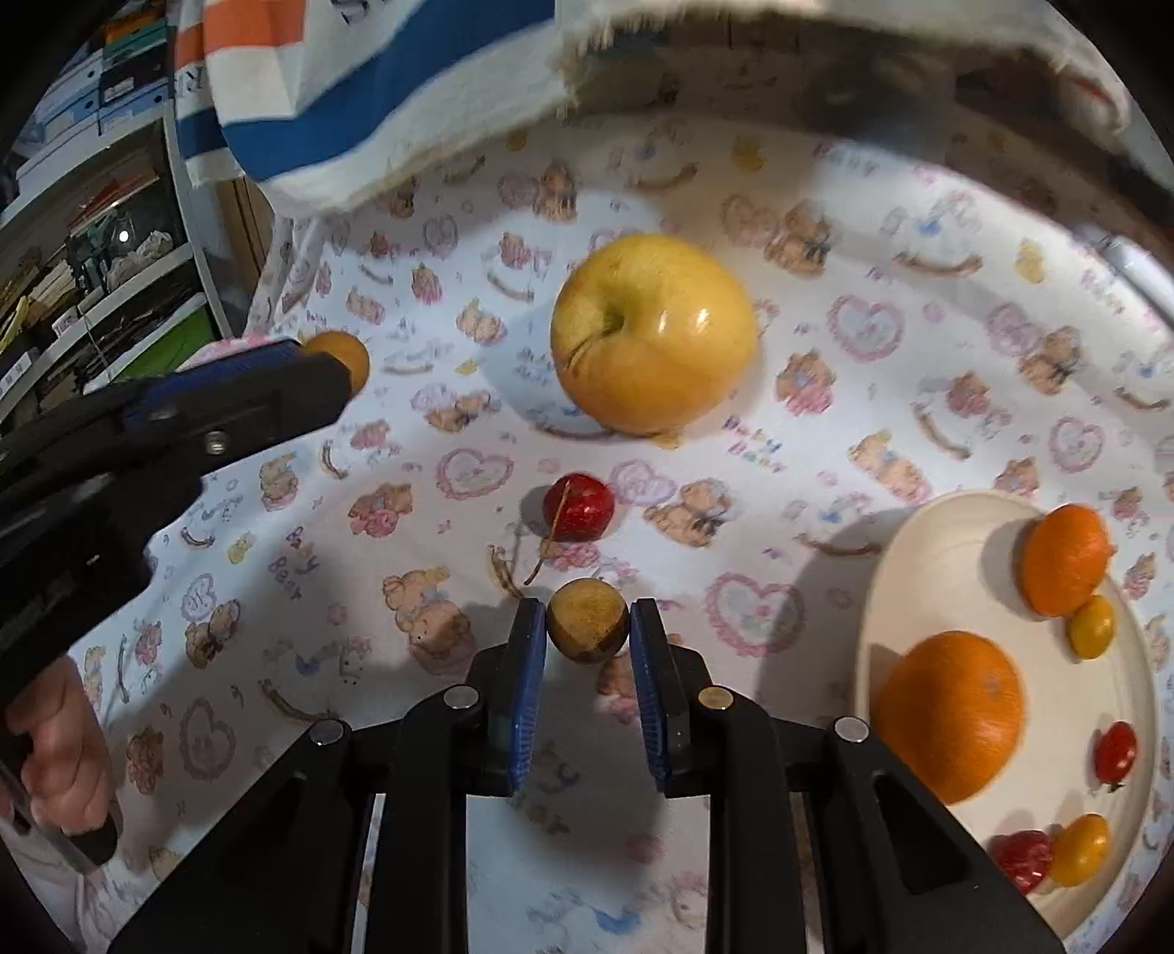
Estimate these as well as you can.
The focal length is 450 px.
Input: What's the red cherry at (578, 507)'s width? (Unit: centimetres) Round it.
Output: Roughly 3 cm
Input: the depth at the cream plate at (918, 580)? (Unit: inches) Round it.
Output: Roughly 5 in
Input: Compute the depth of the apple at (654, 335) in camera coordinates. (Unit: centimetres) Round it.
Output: Roughly 16 cm
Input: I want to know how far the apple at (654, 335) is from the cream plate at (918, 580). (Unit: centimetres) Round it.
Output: Roughly 14 cm
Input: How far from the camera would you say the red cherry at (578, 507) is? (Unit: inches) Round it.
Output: Roughly 6 in
